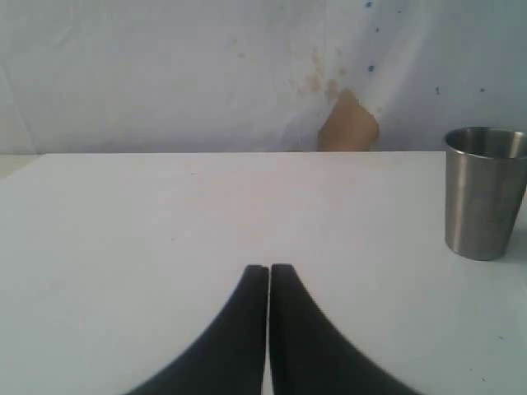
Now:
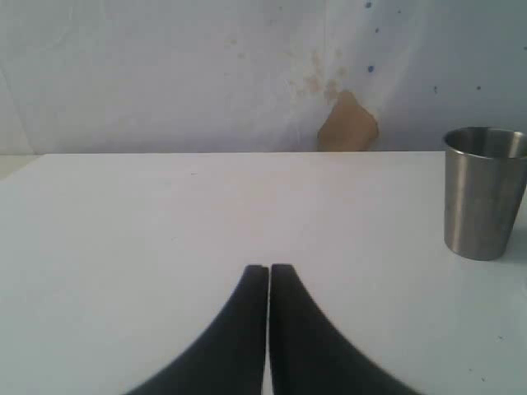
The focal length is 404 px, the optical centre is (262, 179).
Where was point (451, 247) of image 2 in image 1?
[452, 247]
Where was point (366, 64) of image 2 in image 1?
[367, 64]
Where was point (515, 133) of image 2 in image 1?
[515, 133]
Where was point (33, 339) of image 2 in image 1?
[32, 338]
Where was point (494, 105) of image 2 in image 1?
[495, 105]
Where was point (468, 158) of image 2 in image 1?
[469, 158]
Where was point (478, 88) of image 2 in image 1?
[482, 90]
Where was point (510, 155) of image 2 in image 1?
[511, 155]
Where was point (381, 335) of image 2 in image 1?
[381, 335]
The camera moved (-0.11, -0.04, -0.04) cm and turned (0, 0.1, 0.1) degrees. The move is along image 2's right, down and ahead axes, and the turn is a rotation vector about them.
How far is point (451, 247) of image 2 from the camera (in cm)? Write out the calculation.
In image 1: (452, 247)
Lens distortion: small
With the camera's turn undone = (452, 247) rotated by (0, -0.1, -0.1) degrees = (451, 247)
Disparity in x = 451 - 451 = 0 px, too small to triangulate
Depth by eye ≈ 44.6 cm
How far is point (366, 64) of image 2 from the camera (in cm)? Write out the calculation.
In image 1: (367, 64)
Lens distortion: small
With the camera's turn undone = (367, 64) rotated by (0, -0.1, -0.1) degrees = (366, 64)
Disparity in x = 366 - 366 = 0 px, too small to triangulate
Depth by eye ≈ 68.3 cm
